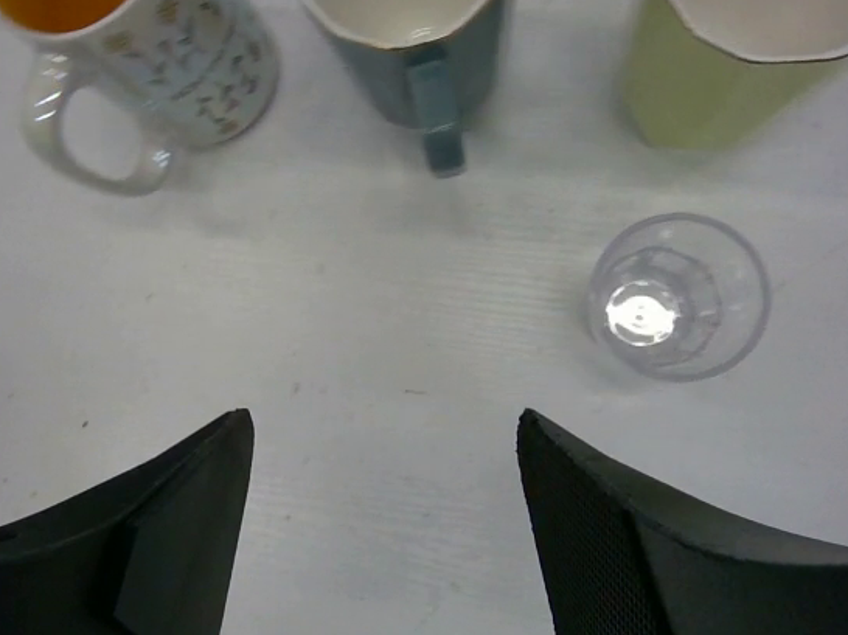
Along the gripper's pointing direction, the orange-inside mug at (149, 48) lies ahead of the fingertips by 16.5 centimeters.
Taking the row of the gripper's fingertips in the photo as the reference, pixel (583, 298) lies above it.
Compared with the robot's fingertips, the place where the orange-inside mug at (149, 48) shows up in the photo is higher.
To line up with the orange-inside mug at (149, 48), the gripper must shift left.
